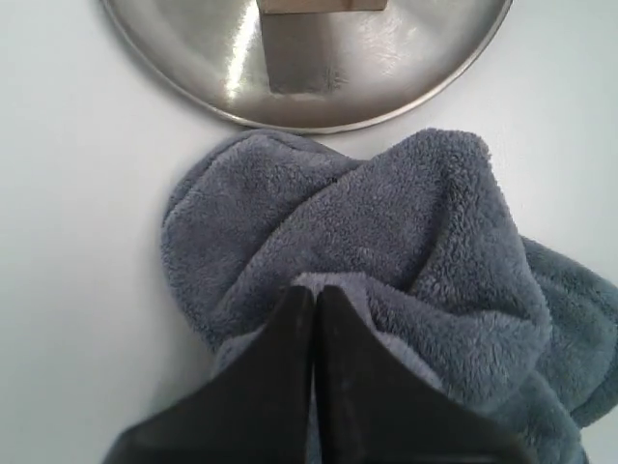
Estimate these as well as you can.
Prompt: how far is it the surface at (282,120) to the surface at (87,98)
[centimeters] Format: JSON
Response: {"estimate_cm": 12.1}

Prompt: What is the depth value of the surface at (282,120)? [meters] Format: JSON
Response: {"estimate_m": 0.289}

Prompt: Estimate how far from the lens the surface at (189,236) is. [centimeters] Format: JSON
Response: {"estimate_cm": 23.5}

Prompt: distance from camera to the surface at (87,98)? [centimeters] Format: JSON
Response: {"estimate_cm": 29.6}

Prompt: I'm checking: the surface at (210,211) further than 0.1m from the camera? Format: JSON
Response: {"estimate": true}

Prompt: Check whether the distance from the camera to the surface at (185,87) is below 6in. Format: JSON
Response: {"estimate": false}

